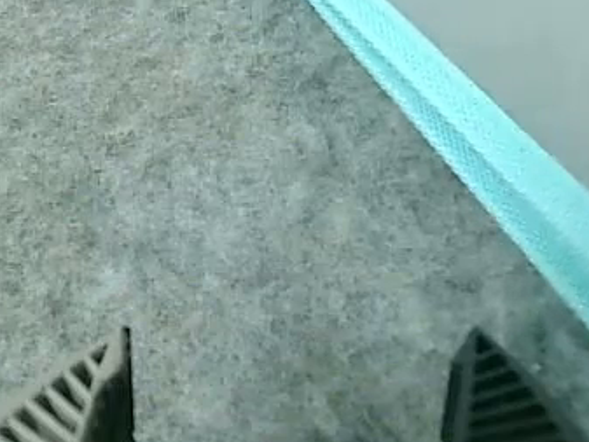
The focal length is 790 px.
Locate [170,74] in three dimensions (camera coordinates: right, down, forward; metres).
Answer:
(-0.029, -0.034, 0.183)

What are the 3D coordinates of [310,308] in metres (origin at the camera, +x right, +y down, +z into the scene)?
(0.003, 0.018, 0.161)

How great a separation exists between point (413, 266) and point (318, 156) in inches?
1.21

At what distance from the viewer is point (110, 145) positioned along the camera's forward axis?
177 mm

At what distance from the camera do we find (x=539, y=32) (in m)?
0.18

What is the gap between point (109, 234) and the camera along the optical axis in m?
0.17

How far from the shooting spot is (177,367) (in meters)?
0.16

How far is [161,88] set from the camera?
182 mm

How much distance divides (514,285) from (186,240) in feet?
0.22

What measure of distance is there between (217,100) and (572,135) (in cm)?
7.4

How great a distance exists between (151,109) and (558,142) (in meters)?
0.09

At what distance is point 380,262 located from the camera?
0.16 m

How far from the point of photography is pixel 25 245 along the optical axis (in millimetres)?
171

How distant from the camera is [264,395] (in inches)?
6.13

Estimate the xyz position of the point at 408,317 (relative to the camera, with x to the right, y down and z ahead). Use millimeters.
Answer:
(22, 19, 160)

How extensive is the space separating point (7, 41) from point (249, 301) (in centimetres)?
9.5

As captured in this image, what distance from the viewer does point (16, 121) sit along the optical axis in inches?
7.22
